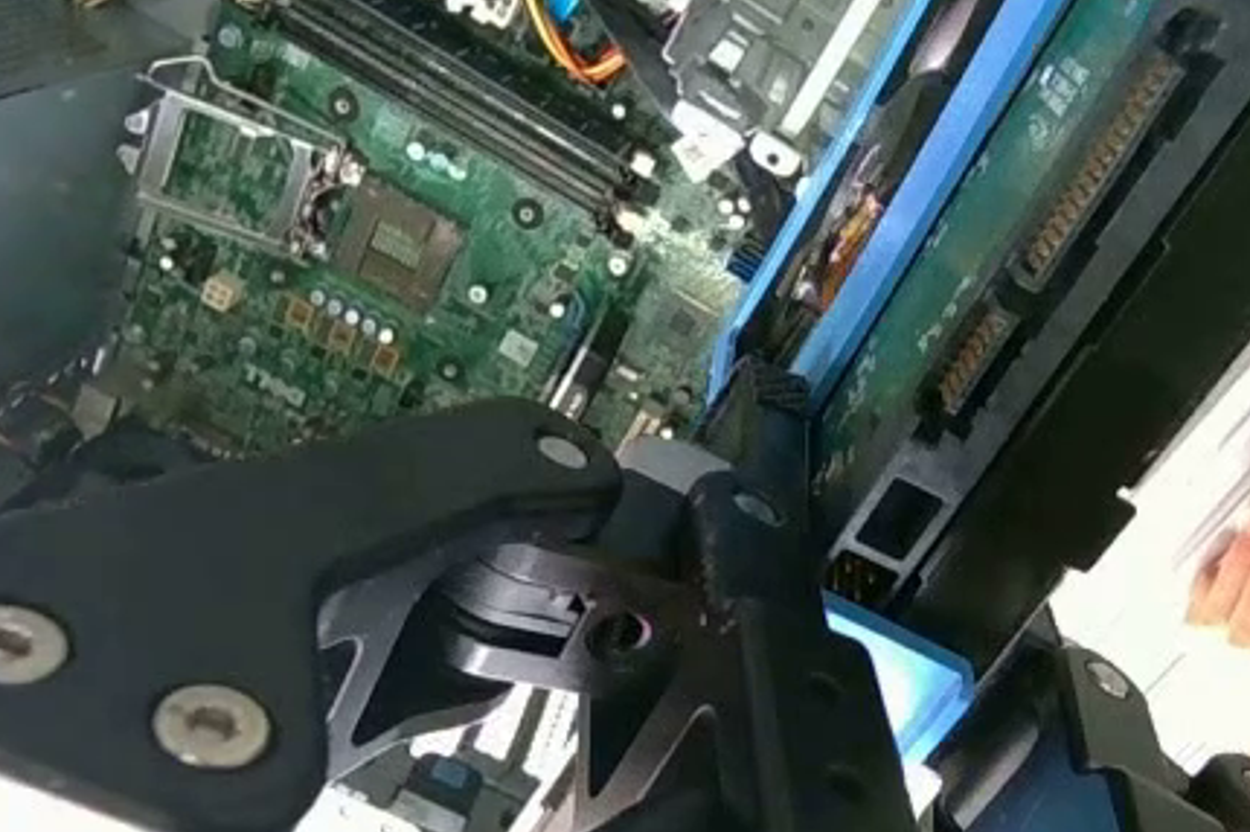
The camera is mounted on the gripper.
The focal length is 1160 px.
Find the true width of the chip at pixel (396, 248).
4.1 centimetres.
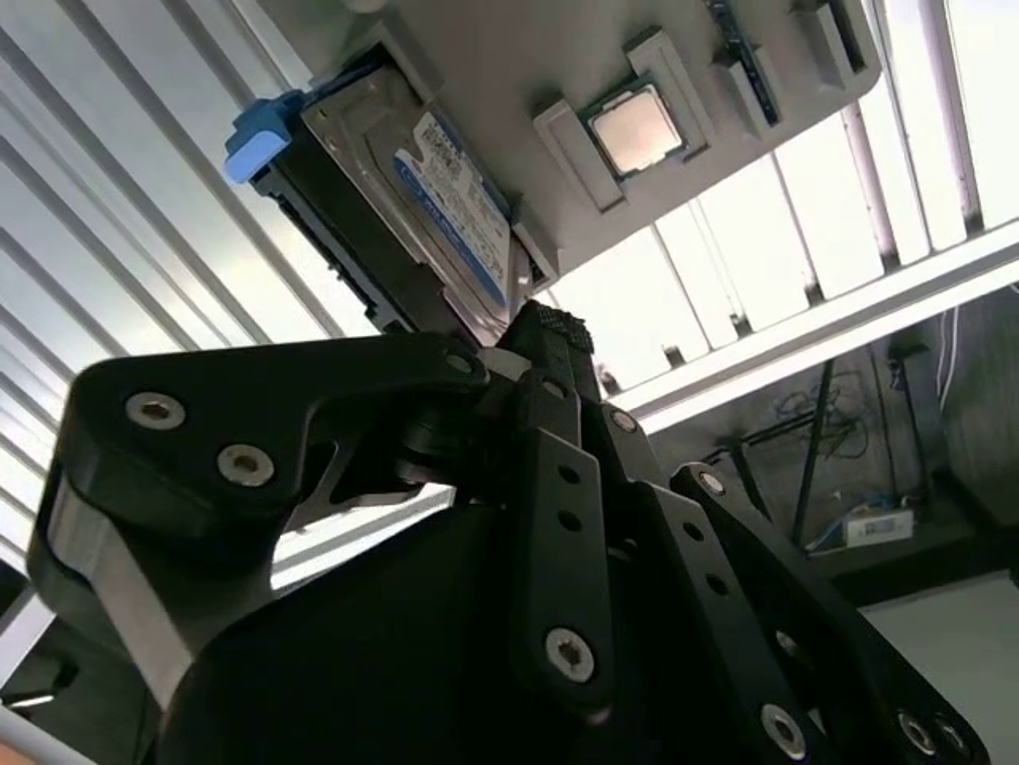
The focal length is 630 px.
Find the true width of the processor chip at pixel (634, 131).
3.1 centimetres.
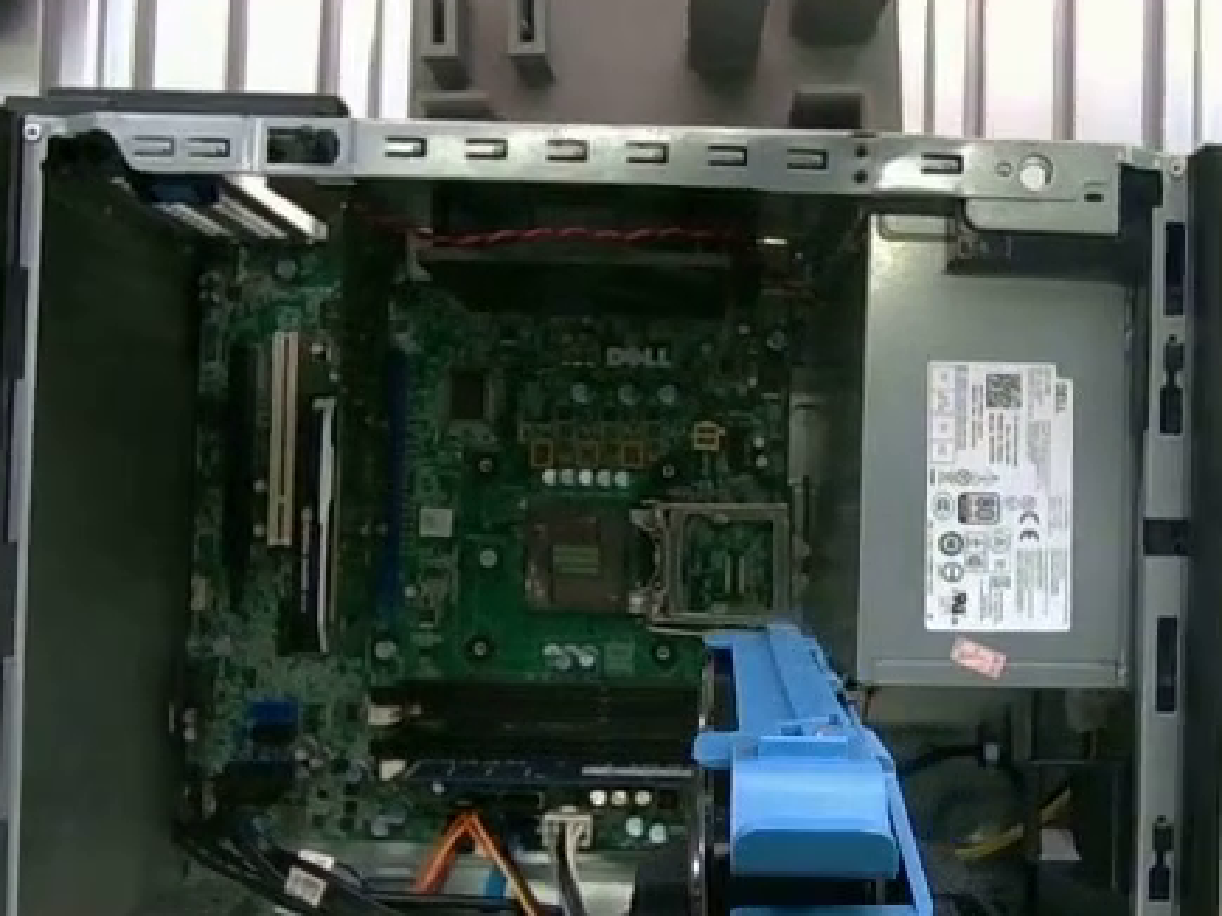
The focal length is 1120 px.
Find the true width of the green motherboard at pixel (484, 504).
24.2 centimetres.
